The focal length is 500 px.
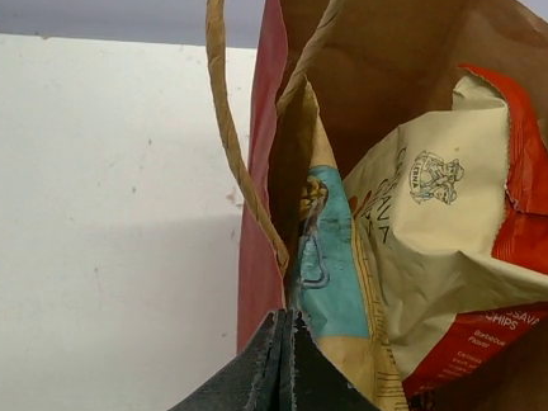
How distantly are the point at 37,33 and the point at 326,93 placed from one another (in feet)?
1.50

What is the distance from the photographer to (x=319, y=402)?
0.256 ft

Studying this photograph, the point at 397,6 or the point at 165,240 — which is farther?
the point at 165,240

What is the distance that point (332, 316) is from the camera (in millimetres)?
214

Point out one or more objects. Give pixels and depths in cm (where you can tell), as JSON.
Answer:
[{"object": "orange-red packet", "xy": [471, 256], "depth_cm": 21.4}, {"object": "cord handle", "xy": [223, 116]}]

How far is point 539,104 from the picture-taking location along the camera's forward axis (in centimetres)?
26.8

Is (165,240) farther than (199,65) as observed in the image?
No

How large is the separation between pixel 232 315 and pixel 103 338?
104 mm

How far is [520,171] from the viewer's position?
0.811 ft

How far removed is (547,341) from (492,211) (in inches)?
2.95

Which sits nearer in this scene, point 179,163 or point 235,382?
point 235,382

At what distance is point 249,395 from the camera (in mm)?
83

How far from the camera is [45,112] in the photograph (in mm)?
536

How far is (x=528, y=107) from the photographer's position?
0.879ft

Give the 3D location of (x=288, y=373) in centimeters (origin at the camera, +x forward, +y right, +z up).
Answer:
(9.3, 0.3, -3.2)

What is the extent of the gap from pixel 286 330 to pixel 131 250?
0.35 metres

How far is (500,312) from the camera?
228 mm

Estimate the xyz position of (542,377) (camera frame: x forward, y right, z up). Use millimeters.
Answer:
(238, 138, -88)
